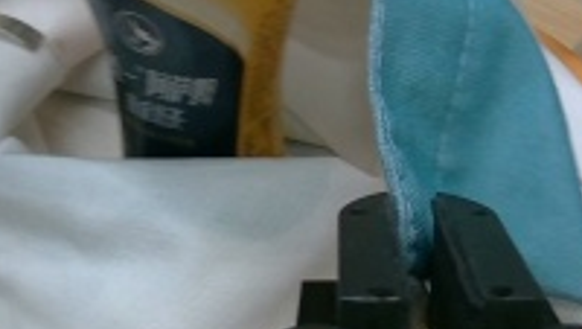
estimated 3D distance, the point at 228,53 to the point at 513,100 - 7.4cm
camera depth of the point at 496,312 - 7.1cm
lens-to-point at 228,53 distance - 16.8cm
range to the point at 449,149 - 12.8cm
